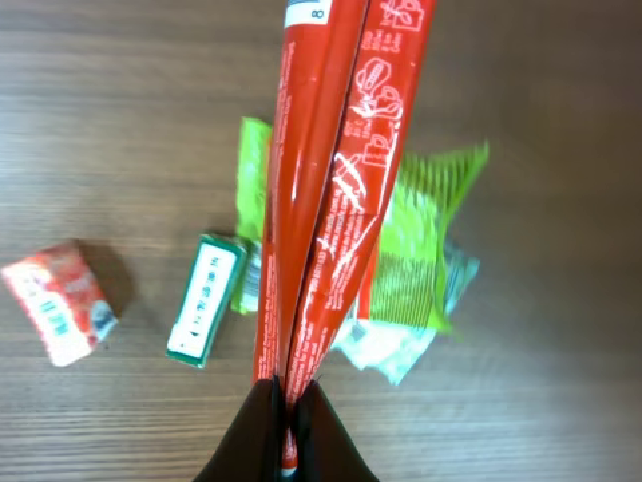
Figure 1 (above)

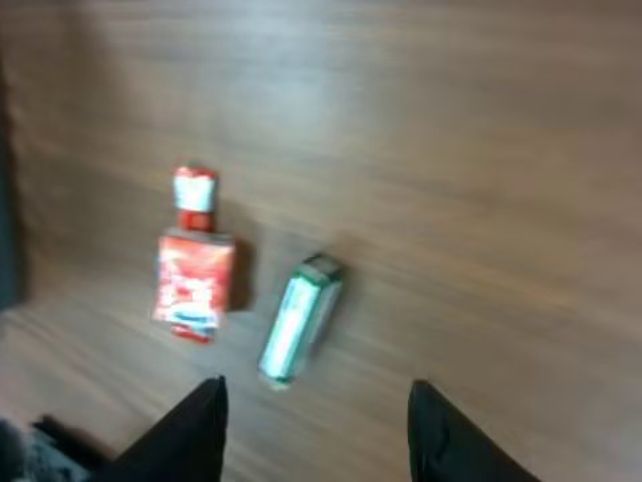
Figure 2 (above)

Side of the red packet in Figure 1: left.
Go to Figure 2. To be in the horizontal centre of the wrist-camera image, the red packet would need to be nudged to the right.
